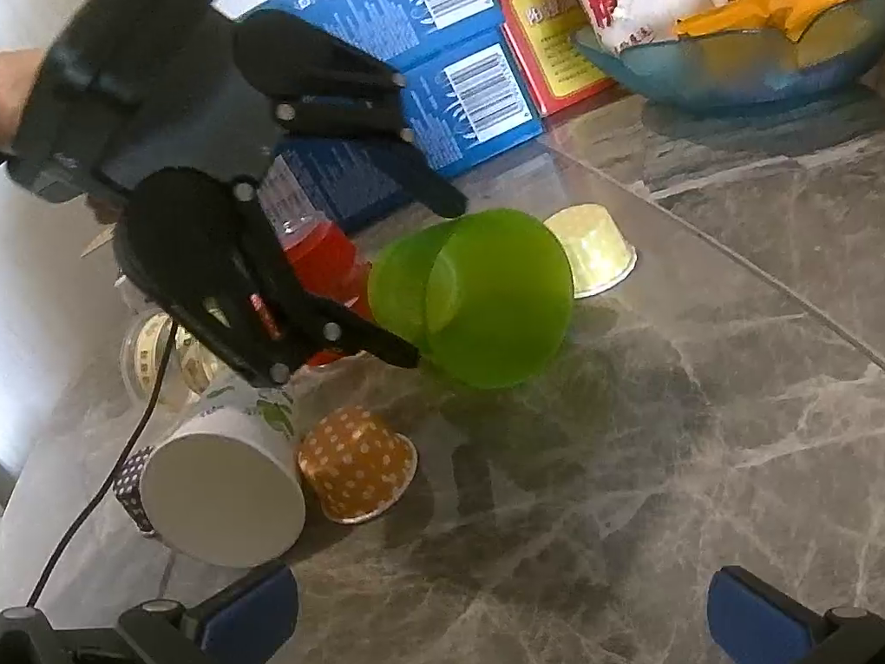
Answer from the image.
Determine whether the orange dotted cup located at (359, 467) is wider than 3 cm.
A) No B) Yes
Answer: B
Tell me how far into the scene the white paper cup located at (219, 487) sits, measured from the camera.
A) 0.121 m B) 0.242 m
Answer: B
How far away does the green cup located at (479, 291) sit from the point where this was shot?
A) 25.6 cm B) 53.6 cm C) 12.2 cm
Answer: A
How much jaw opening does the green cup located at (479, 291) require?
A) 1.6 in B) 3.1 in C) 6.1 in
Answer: B
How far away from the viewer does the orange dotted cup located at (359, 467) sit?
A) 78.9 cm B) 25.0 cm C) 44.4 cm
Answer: B
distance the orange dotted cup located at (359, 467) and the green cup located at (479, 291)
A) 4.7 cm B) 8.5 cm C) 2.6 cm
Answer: B
